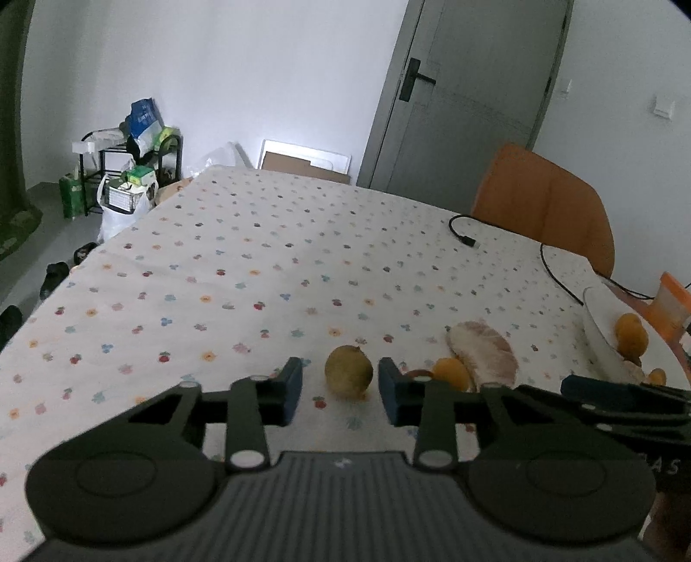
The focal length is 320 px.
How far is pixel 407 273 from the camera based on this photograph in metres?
0.287

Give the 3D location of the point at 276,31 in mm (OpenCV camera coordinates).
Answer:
(-328, -1248, 1156)

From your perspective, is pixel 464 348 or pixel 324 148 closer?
pixel 464 348

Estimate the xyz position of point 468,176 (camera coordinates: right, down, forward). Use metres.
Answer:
(0.665, -0.603, 1.553)

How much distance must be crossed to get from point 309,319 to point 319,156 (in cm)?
147.9

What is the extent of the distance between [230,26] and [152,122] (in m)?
0.636

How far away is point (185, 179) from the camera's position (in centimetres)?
141.6

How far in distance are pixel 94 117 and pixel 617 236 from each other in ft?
8.883

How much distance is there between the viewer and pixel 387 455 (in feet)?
0.199

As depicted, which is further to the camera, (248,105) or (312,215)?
(248,105)

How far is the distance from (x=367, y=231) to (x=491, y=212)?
39.5 centimetres

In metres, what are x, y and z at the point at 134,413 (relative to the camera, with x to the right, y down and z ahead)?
(-0.058, 0.034, 0.071)

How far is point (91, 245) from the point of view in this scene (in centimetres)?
118.5

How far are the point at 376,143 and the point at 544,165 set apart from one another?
998 millimetres

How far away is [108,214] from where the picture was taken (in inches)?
47.49

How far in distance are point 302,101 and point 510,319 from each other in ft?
4.926

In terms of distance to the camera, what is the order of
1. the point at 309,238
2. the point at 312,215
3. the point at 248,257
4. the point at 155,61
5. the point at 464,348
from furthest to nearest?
the point at 155,61, the point at 312,215, the point at 309,238, the point at 248,257, the point at 464,348

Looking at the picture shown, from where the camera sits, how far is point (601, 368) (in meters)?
0.236

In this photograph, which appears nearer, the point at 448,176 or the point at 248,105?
the point at 248,105

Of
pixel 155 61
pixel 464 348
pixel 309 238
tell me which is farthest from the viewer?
pixel 155 61

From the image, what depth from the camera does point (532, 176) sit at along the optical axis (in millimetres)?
629

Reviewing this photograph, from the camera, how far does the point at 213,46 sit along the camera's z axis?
1175 mm

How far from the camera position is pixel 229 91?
1322 mm
